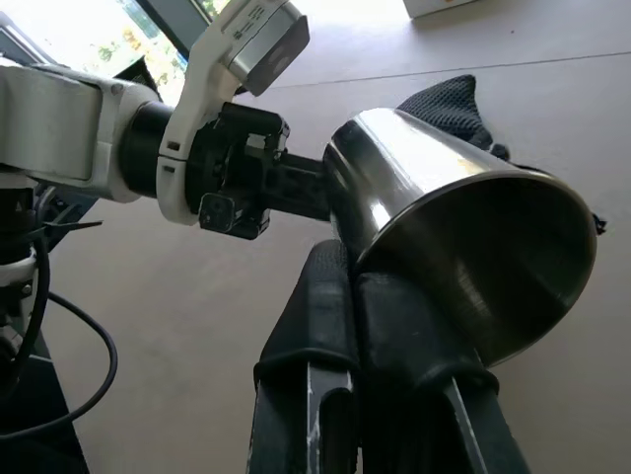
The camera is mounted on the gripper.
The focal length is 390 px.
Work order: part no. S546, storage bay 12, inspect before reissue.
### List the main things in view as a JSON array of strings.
["metal cup", "robot arm", "black gripper fingers", "black cable", "floor", "window"]

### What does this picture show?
A shiny metal cup is held between black gripper fingers and a white and black robot arm, above a plain light floor.

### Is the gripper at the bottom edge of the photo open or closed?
The gripper is closed, with its fingers close together.

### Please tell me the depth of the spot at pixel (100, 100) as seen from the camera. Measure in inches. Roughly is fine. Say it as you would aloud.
Seven inches.

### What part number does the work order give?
The part number is S546.

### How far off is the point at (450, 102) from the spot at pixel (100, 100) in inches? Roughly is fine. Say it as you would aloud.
Nine inches.

